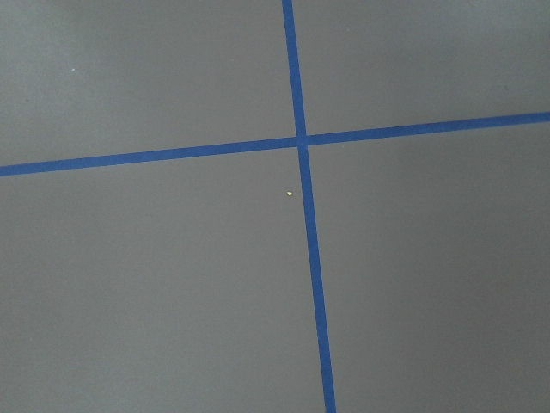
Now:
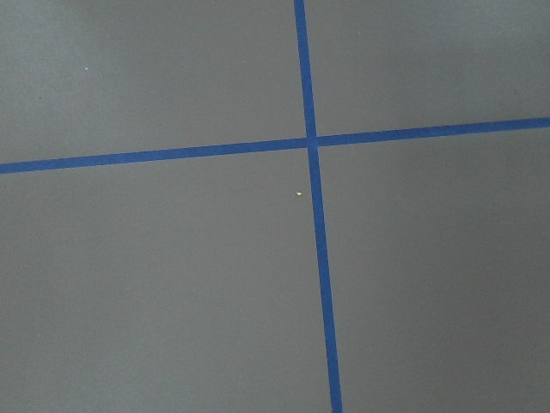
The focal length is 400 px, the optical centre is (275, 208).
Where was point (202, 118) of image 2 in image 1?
[191, 118]
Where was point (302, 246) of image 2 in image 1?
[293, 246]
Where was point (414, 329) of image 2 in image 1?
[407, 327]
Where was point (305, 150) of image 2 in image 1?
[295, 149]
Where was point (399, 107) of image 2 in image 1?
[389, 105]
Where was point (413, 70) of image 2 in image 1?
[403, 66]
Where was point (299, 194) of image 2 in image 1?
[290, 193]
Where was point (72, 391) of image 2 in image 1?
[65, 395]
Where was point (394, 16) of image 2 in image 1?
[383, 12]
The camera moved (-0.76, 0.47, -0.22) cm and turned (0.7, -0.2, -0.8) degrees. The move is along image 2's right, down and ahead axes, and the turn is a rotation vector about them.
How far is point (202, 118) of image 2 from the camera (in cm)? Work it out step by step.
In image 1: (191, 118)
Lens distortion: small
Without the rotation = (191, 118) rotated by (-0.7, 0.2, 0.8) degrees = (194, 122)
Shift in x = 194 − 202 = -8 px, too small to triangulate
Depth by eye ≈ 39.5 cm
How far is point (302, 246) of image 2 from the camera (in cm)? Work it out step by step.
In image 1: (293, 246)
Lens distortion: small
Without the rotation = (293, 246) rotated by (-0.7, 0.2, 0.8) degrees = (294, 251)
Shift in x = 294 − 302 = -8 px, too small to triangulate
Depth by eye ≈ 38.6 cm
